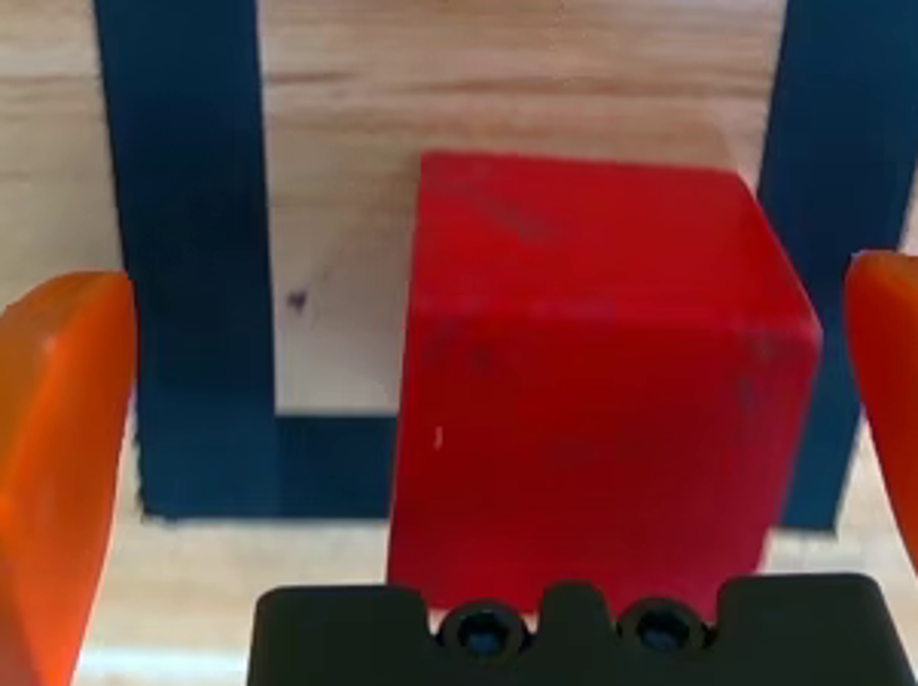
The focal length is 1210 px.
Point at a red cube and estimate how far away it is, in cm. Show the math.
Pixel: (614, 336)
Edge pixels: (403, 375), (807, 405)
Apparent size = √((807 − 403)² + (405 − 375)²) = 405 px
True size ≈ 3.9 cm
Distance = focal length × true size ÷ apparent size = 1210 × 3.9 ÷ 405 = 11.7 cm
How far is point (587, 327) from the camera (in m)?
0.111
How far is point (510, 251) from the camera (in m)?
0.122
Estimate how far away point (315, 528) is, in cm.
17.8
